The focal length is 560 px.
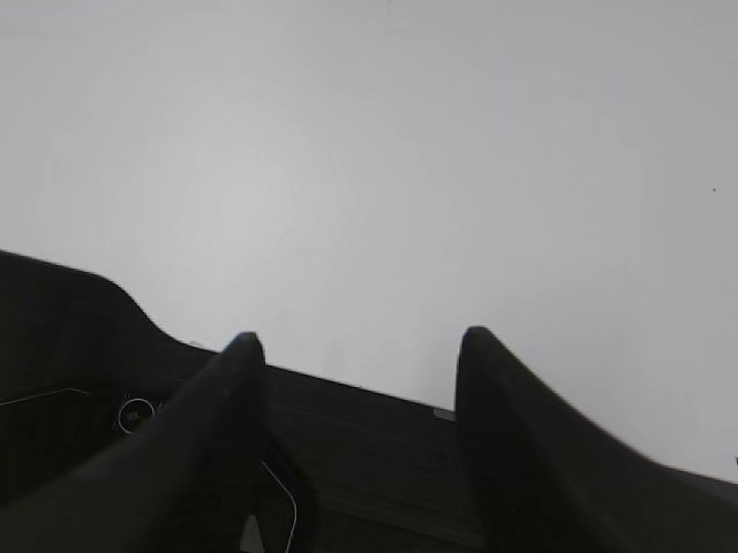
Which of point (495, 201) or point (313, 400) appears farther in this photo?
point (313, 400)

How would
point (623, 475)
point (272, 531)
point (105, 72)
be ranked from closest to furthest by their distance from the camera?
point (623, 475), point (105, 72), point (272, 531)

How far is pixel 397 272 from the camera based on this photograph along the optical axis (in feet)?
1.02

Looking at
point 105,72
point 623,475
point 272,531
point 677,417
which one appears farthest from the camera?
point 272,531

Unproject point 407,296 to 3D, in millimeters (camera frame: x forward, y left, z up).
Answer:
(307, -20, -23)

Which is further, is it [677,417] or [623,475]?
[677,417]

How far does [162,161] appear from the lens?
0.32 m

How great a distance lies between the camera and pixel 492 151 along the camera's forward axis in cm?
33.1

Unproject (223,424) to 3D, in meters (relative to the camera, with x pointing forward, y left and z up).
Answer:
(0.088, 0.023, -0.026)

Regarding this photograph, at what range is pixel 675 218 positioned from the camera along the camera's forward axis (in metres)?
0.32

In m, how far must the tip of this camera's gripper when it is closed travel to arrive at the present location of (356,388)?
0.18

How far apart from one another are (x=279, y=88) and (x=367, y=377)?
0.18 metres

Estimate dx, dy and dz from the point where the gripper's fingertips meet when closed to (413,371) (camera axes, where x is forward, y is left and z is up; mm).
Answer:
(175, -23, -36)

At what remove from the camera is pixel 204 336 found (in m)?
0.30

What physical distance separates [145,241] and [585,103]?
0.27m

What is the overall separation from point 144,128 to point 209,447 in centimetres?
28.6

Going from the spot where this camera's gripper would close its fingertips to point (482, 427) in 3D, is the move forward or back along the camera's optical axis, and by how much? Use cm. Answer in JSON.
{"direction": "back", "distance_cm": 1.9}

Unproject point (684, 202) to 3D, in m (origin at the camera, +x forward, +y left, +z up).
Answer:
(0.327, -0.179, 0.030)

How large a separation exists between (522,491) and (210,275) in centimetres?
25.0

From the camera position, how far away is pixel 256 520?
774 millimetres

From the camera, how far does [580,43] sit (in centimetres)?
35.2

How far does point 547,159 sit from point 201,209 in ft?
0.66

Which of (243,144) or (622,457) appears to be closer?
(622,457)

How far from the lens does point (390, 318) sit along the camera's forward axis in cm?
30.3

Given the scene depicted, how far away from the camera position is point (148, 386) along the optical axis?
935mm

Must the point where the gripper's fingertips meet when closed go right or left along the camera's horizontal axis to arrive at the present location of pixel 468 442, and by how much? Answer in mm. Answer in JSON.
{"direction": "right", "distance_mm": 21}

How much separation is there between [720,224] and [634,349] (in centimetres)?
9.1
